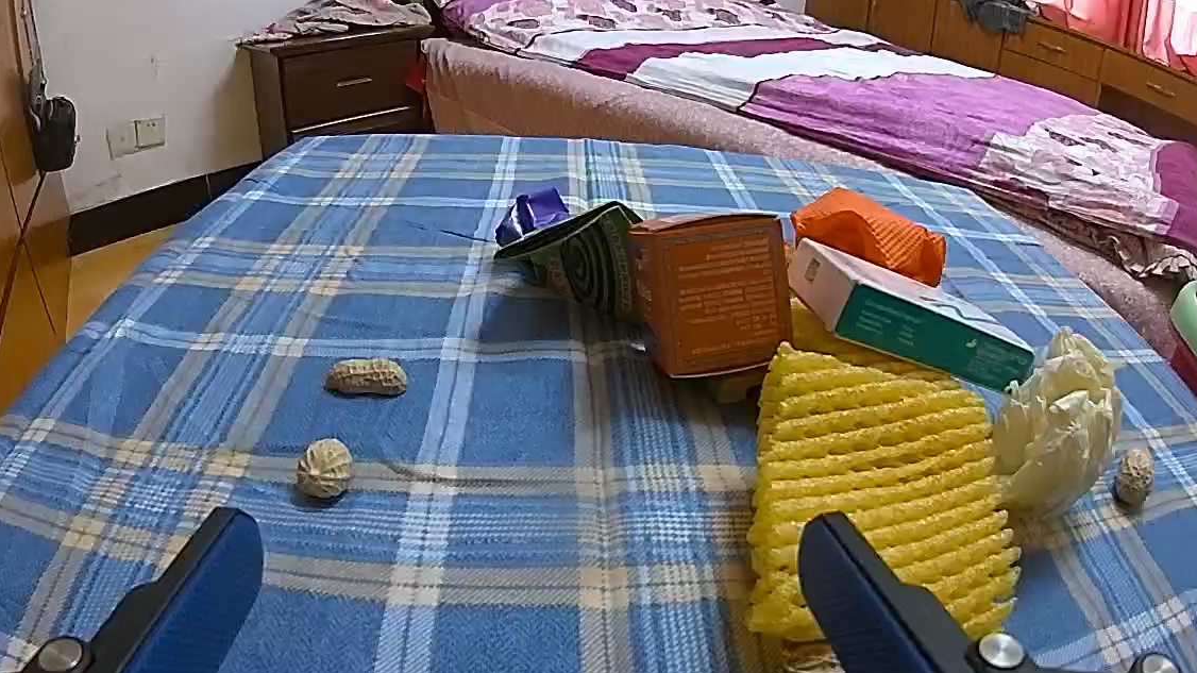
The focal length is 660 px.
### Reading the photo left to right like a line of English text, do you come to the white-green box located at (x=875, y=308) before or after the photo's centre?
After

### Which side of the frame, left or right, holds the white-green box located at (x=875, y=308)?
Right

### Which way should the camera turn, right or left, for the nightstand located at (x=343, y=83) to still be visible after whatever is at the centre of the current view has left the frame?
Left

